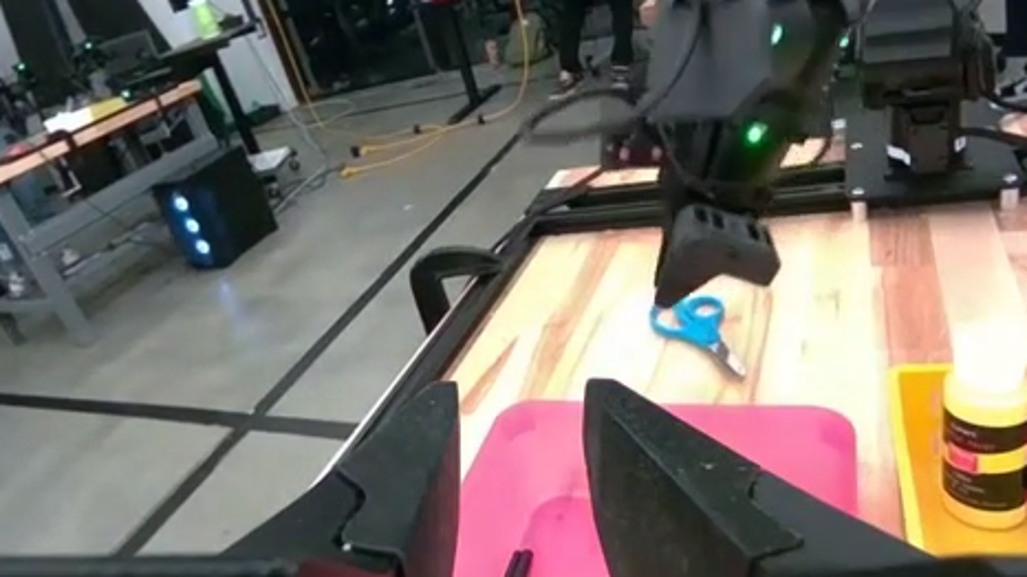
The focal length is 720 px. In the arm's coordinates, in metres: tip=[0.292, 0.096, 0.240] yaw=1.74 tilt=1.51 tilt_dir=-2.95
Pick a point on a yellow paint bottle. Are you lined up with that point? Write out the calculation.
Yellow paint bottle: pixel (986, 397)
Where the gripper would land if lowered vertically: below the picture
Offset right in the picture ≈ 0.175 m
Offset up in the picture ≈ 0.171 m
Picture right, in the arm's axes = (cos(yaw), sin(yaw)) = (cos(1.74), sin(1.74)) = (-0.168, 0.986)
Picture up, in the arm's axes = (-sin(yaw), cos(yaw)) = (-0.986, -0.168)
Move = offset right × picture right + offset up × picture up = 0.175 × (-0.168, 0.986) + 0.171 × (-0.986, -0.168) = (-0.198, 0.144) m
Target = tip + move = (0.292, 0.096) + (-0.198, 0.144) = (0.094, 0.240) m
Distance to move = √((-0.198)² + 0.144²) = 0.245 m
Lined up (within 0.02 m)? 0.245 ≥ 0.02, so no
